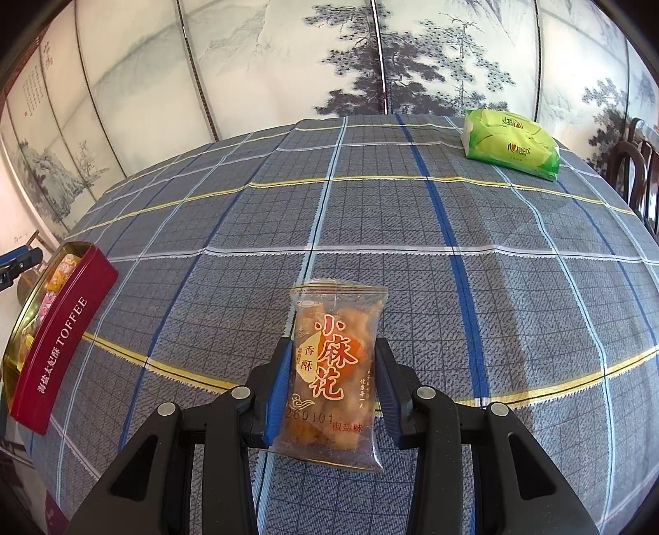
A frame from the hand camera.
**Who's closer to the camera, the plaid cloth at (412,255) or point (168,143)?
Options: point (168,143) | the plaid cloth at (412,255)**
the plaid cloth at (412,255)

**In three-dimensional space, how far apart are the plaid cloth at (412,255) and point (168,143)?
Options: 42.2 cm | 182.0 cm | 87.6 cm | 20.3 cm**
87.6 cm

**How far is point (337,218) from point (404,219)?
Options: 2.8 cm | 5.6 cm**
5.6 cm

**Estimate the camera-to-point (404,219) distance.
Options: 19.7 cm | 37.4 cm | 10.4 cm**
19.7 cm

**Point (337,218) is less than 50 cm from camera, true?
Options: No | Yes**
Yes

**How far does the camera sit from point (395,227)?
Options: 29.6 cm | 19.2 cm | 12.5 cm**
19.2 cm

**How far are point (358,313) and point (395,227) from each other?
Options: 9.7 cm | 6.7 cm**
9.7 cm

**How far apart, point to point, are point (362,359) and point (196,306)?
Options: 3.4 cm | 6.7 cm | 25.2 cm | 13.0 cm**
13.0 cm

